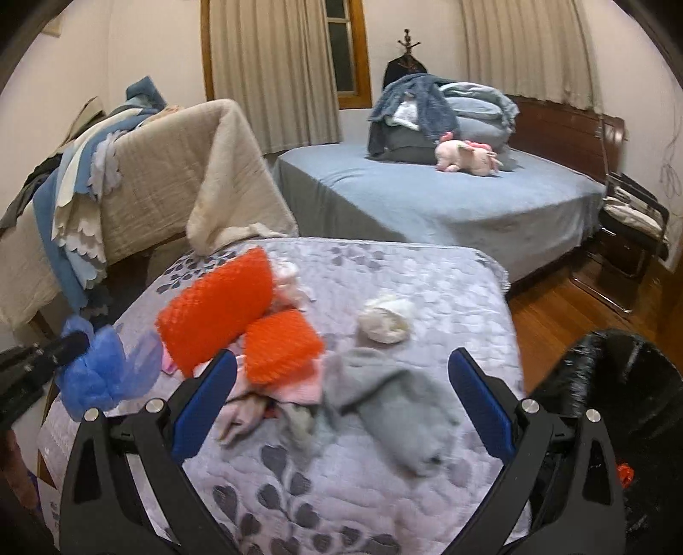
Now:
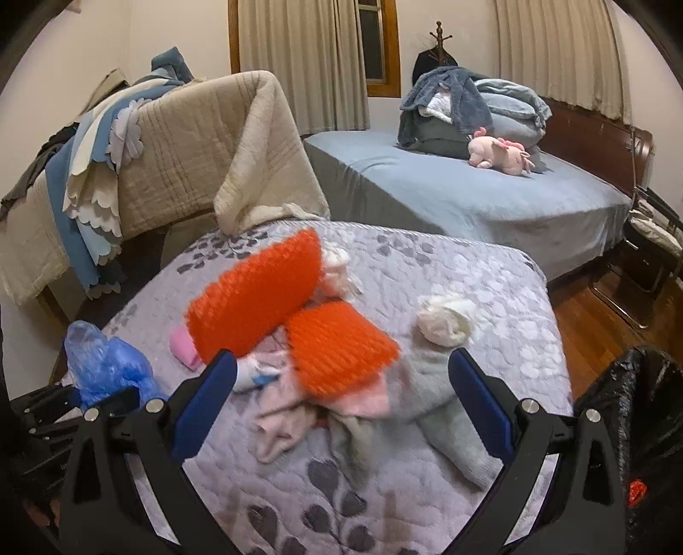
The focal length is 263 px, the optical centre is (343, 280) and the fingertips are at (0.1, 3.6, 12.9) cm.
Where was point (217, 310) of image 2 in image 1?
[181, 321]
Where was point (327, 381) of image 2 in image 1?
[265, 373]
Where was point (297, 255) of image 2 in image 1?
[248, 270]
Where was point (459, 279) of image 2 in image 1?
[407, 281]
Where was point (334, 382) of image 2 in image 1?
[270, 373]
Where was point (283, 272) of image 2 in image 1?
[237, 286]
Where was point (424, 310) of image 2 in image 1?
[362, 311]
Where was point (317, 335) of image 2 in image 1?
[264, 337]
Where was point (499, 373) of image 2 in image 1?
[441, 366]
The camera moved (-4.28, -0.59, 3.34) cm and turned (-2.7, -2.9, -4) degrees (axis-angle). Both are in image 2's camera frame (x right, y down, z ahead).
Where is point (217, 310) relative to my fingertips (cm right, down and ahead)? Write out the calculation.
Same point in image 1: (181, 321)
Lens distortion: too large to triangulate
Estimated depth: about 15.8 cm
Right of the camera: about -8.3 cm
Down from the camera: about 2.0 cm
From the fingertips = (right, down, depth) - fingertips = (-8.3, 2.0, 15.8) - (0.1, 3.6, 12.9) = (-8.4, -1.6, 2.9) cm
If I closed now, would that point be between the fingertips? no
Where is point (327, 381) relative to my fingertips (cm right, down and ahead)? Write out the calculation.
Same point in image 1: (265, 373)
Lens distortion: too large to triangulate
Estimated depth: about 14.7 cm
Right of the camera: about -0.9 cm
Down from the camera: about 6.0 cm
From the fingertips = (right, down, depth) - fingertips = (-0.9, 6.0, 14.7) - (0.1, 3.6, 12.9) = (-1.0, 2.4, 1.8) cm
If I closed now, would that point be between the fingertips? no
